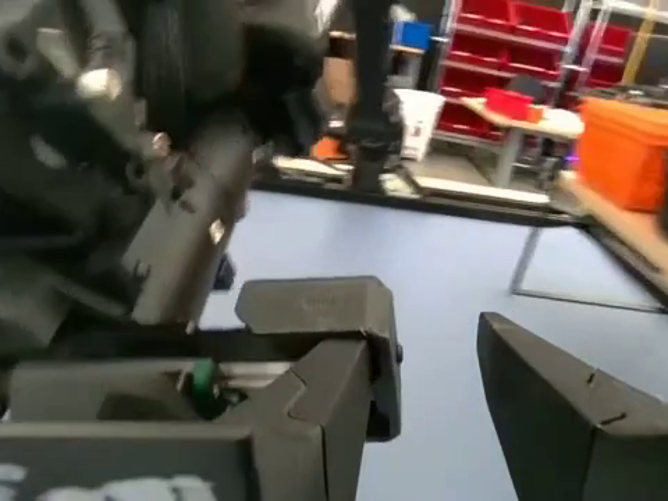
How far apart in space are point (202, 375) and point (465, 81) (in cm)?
388.3

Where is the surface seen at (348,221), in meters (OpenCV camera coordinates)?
(0.020, -0.036, 0.573)

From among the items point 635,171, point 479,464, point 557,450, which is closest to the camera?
point 557,450

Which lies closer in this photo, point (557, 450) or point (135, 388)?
point (557, 450)

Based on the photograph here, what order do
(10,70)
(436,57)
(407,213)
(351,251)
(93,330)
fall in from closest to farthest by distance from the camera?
1. (10,70)
2. (93,330)
3. (351,251)
4. (407,213)
5. (436,57)

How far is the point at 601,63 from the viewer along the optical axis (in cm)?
337.7

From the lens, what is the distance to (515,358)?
0.260 feet

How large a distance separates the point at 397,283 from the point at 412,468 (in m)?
0.215

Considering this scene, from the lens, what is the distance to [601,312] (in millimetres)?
454

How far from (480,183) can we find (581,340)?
9.986 ft

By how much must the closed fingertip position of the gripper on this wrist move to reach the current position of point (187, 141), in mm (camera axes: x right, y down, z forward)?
(-68, -54, 40)

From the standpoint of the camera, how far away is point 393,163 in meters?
0.651

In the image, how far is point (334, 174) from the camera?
66.5 cm

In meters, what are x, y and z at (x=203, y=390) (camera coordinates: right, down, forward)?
(-0.027, 0.029, 0.096)

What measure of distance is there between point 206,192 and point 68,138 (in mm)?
44

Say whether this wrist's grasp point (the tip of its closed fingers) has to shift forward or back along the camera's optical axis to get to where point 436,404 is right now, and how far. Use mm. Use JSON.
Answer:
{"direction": "forward", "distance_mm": 207}

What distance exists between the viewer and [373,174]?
63.6 cm

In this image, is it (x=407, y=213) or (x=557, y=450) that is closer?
(x=557, y=450)

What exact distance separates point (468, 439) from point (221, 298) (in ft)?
0.752

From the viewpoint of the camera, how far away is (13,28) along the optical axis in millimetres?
86

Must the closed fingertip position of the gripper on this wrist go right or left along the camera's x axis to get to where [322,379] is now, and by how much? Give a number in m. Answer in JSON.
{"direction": "left", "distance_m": 0.024}

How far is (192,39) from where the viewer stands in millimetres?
137

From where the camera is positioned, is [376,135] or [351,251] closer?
[351,251]

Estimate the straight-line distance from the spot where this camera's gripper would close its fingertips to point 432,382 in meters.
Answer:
0.247

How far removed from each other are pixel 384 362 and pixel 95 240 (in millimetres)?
72

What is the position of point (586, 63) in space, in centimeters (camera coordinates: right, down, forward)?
(201.2, -149.6, 339.3)

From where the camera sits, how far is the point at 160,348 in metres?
0.105
